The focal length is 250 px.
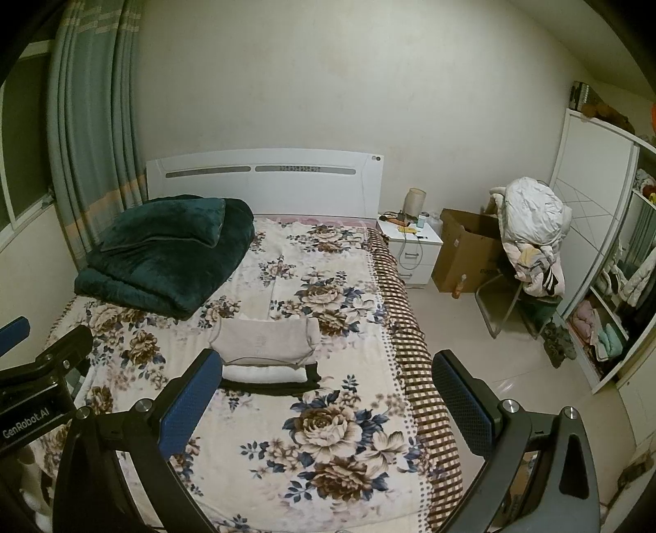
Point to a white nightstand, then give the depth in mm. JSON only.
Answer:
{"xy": [414, 250], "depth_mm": 1725}

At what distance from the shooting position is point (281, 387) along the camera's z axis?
2.400ft

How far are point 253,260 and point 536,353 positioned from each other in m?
2.266

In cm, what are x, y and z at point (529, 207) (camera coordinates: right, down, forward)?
(140.6, -48.2, 130.0)

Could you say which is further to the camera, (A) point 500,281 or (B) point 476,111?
(A) point 500,281

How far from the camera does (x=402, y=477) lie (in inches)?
20.49

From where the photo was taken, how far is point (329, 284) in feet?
3.884

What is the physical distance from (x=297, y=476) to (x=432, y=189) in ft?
6.740

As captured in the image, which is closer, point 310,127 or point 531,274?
point 531,274

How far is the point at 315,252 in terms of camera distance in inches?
54.94

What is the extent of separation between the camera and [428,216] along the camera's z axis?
193.2 cm

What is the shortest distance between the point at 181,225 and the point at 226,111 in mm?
942

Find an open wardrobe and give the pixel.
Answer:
[614, 287]

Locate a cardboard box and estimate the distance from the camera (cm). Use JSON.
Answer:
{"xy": [468, 250], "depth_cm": 171.8}

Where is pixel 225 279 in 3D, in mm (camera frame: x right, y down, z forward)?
(-494, 13, 1130)

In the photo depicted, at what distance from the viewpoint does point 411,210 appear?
187.9 cm

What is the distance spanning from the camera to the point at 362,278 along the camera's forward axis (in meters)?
1.241

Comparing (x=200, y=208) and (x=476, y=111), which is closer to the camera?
(x=200, y=208)

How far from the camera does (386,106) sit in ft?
4.751

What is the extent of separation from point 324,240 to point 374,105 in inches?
41.00
